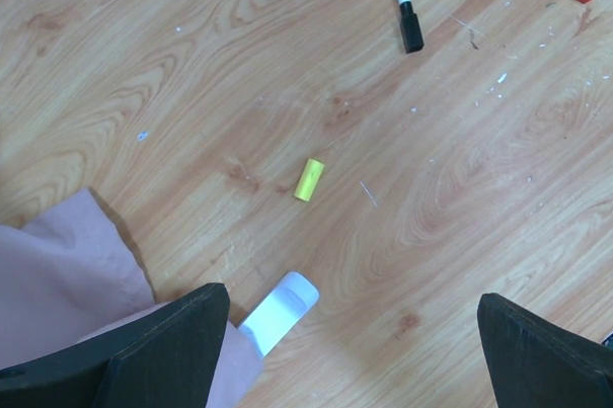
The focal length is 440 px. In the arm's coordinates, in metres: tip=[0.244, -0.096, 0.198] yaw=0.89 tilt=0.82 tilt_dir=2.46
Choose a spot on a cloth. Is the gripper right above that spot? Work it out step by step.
Cloth: at (23, 290)
Where the gripper would land: (352, 253)
Gap right in the image ≈ -0.237 m
Gap up in the image ≈ -0.028 m
Image right, in the arm's axes = (cos(yaw), sin(yaw)) = (cos(0.89), sin(0.89)) = (0.629, 0.777)
Image up, in the arm's axes = (-sin(yaw), cos(yaw)) = (-0.777, 0.629)
Move = gap right × image right + gap up × image up = -0.237 × (0.629, 0.777) + (-0.028) × (-0.777, 0.629) = (-0.127, -0.202) m
New position = tip + move = (0.244, -0.096) + (-0.127, -0.202) = (0.117, -0.298) m
Distance to move = √((-0.127)² + (-0.202)²) = 0.239 m
Lined up (within 0.02 m)? 0.239 ≥ 0.02, so no
